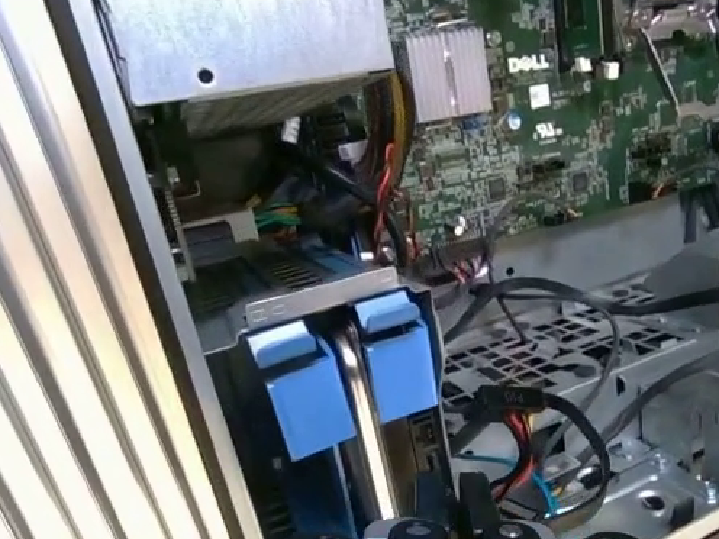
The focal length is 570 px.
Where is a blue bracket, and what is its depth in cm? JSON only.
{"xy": [294, 358], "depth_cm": 16.5}
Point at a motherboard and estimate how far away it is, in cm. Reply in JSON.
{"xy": [555, 113], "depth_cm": 33.1}
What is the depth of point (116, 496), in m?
0.314
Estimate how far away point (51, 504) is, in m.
0.302
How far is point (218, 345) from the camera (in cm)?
15.3
